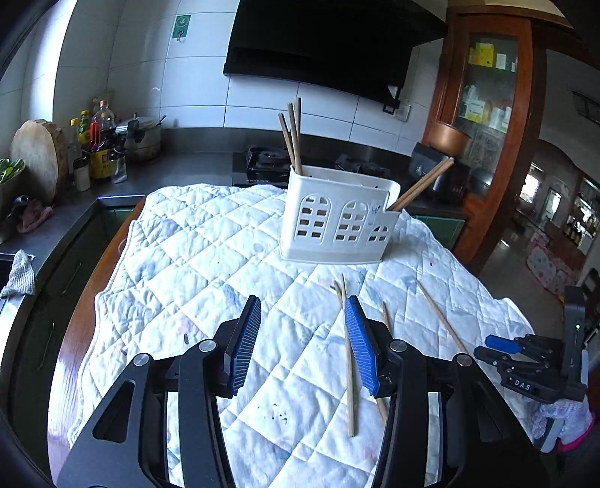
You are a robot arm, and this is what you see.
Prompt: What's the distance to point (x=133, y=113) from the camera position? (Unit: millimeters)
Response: 754 millimeters.

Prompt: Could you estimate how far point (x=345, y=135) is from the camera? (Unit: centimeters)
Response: 113.9 centimeters.

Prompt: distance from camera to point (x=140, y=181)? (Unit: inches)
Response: 23.9 inches.

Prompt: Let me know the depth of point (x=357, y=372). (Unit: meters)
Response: 0.228 meters.

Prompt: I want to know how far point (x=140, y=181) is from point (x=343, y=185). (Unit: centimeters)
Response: 67.2 centimeters.

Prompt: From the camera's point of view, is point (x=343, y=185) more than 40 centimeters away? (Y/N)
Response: N.

